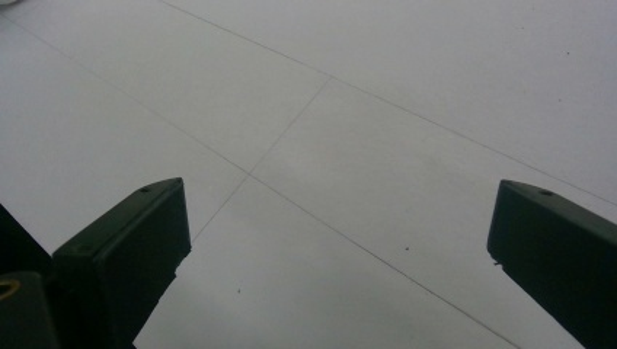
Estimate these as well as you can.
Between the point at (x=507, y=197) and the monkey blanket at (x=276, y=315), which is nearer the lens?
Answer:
I'd need a view that shows the monkey blanket, and this one doesn't.
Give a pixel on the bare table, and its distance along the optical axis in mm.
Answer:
(x=408, y=109), 207 mm
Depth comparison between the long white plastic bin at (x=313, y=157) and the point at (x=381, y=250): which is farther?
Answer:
I can't spot any long white plastic bin.
